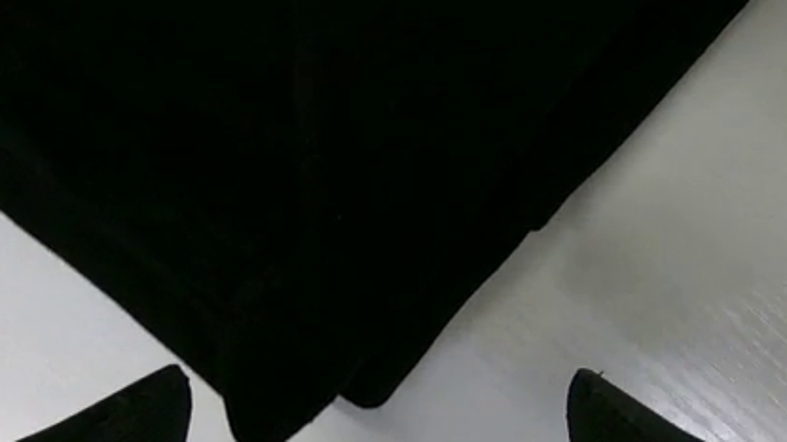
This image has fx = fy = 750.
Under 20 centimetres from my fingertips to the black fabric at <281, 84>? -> yep
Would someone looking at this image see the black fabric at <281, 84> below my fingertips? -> nope
